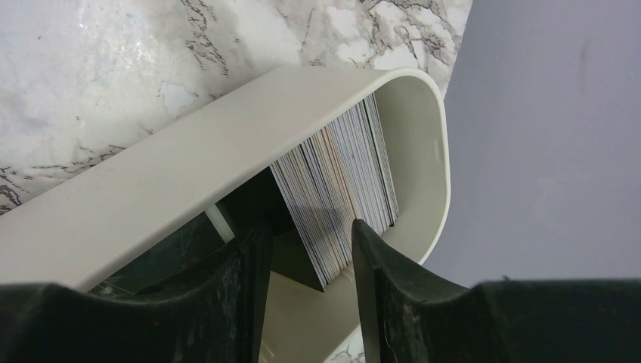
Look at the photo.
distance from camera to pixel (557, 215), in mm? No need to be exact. 251
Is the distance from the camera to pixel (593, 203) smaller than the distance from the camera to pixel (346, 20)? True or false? false
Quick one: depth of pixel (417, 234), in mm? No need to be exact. 172
